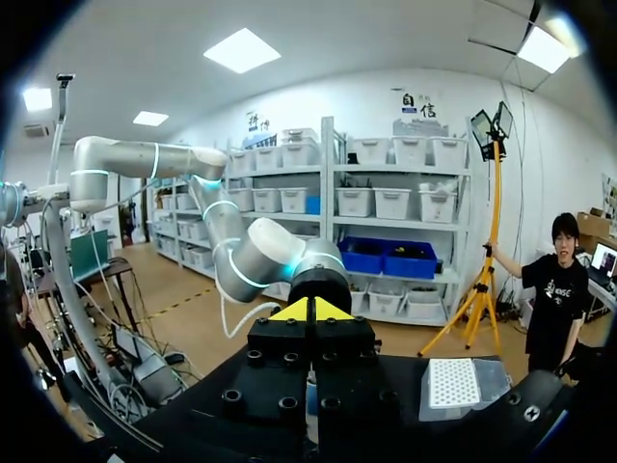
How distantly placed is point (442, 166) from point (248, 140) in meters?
2.374

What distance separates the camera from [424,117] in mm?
1621

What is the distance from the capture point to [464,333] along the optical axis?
123.6cm

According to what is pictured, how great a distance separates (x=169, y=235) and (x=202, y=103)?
234.1cm

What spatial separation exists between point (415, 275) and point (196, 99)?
359.0cm

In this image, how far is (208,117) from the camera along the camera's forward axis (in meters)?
2.889

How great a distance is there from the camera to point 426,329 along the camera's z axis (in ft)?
4.796

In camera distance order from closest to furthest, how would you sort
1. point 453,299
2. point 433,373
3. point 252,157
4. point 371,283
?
point 433,373
point 453,299
point 371,283
point 252,157

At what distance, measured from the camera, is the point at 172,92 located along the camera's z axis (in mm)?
1902

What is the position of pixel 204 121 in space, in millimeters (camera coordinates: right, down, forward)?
(-1933, -1873, 2936)

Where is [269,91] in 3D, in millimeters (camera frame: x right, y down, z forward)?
(-595, -1855, 2329)

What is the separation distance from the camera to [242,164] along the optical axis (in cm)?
200.4

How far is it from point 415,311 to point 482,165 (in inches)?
60.08

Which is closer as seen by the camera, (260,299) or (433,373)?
(433,373)

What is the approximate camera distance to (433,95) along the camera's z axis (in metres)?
1.528

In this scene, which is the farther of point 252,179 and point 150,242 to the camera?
point 150,242

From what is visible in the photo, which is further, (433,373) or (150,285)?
(150,285)

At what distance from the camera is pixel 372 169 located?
57.12 inches

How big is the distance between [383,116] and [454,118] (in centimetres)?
78.4

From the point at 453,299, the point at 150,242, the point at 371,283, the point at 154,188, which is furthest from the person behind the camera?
the point at 150,242

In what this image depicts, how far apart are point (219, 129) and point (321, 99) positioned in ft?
5.779

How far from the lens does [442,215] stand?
1275mm

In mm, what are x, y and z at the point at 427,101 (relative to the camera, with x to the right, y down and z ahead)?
(1191, -1280, 1571)
